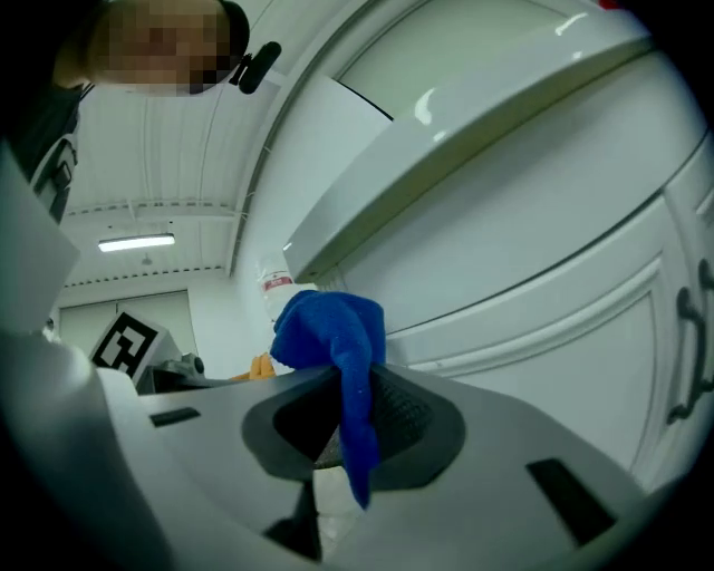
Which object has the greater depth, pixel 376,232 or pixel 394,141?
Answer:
Pixel 376,232
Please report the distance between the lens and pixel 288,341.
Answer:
Approx. 104 millimeters
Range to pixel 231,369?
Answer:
Approx. 2457 millimeters
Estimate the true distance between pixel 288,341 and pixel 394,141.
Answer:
Approx. 162 millimeters
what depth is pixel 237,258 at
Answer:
Approx. 2952 millimeters
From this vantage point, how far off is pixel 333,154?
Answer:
Approx. 877 millimeters
